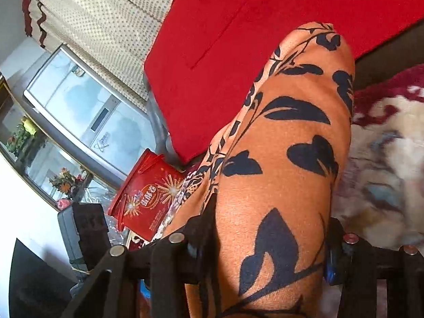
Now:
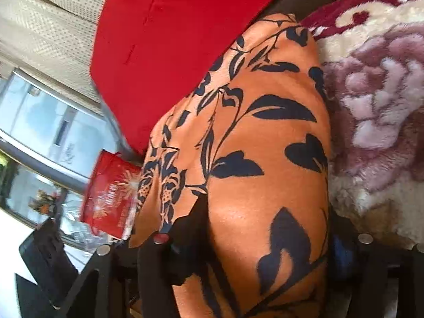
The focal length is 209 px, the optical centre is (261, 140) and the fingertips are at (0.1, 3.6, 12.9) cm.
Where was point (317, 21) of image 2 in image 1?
[419, 80]
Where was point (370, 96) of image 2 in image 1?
out of view
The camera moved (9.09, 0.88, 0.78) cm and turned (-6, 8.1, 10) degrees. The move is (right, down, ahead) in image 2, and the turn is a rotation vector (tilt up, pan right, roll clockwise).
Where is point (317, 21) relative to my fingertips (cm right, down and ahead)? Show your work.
Same point in image 1: (419, 80)
Lens distortion: too large to triangulate
Depth ≈ 21.3 cm
Right of the camera ≈ 6.7 cm
Down from the camera ≈ -14.2 cm
From the fingertips = (right, down, depth) - fingertips = (6.7, -14.2, 21.3) - (0.1, 3.6, 12.9) = (6.6, -17.8, 8.4) cm
Between the fingers? no
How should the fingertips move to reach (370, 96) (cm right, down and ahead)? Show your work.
Same point in image 1: out of view, so can't triangulate
Depth ≈ 12.4 cm
Right of the camera ≈ 7.3 cm
Down from the camera ≈ -2.9 cm
From the fingertips = (right, down, depth) - fingertips = (7.3, -2.9, 12.4) - (0.1, 3.6, 12.9) = (7.2, -6.5, -0.5) cm
Between the fingers? no
